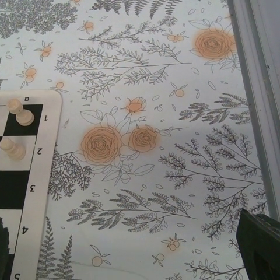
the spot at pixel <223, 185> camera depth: 225 mm.
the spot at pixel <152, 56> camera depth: 287 mm.
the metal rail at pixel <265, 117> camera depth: 251 mm.
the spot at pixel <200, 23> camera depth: 305 mm.
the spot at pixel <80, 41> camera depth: 300 mm.
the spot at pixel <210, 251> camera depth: 203 mm.
